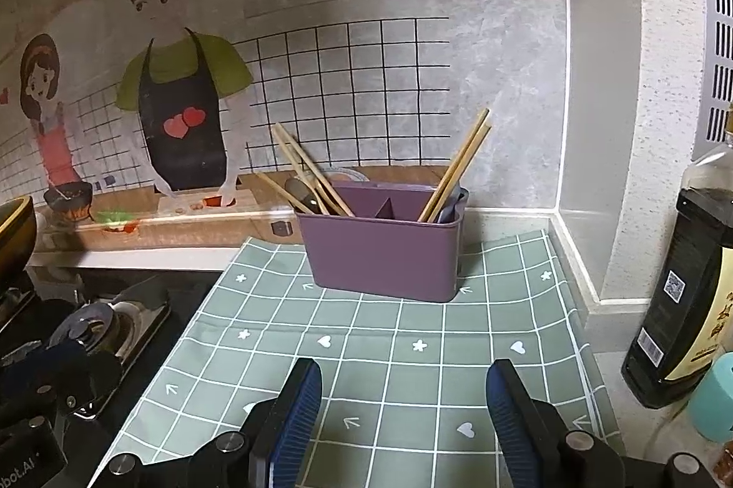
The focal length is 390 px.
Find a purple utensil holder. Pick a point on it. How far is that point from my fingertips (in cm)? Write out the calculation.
Where the fingertips would meet: at (406, 373), depth ≈ 12.9 cm
Purple utensil holder: at (372, 253), depth ≈ 42.2 cm
Ahead = object depth - fingertip depth = 42.2 - 12.9 = 29.3 cm
Right of the fingertips ≈ -3.5 cm
Down from the fingertips ≈ -5.2 cm
Distance = √(ahead² + right² + down²) = √(29.3² + (-3.5)² + (-5.2)²) = 30.0 cm
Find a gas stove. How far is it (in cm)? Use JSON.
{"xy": [132, 315], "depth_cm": 42.8}
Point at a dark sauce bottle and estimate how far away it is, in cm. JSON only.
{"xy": [725, 205], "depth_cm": 19.4}
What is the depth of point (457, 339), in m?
0.385
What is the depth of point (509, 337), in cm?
37.8
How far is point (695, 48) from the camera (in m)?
0.195
